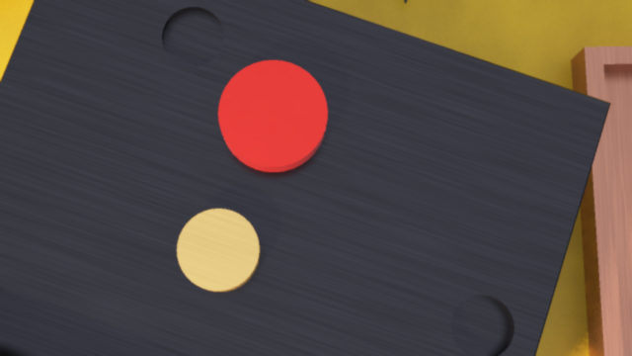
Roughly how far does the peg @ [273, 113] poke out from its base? 0.9 centimeters
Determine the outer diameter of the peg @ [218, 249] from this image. 2.2 centimeters
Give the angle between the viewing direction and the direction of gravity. 9 deg
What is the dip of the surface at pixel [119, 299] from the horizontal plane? 0 deg
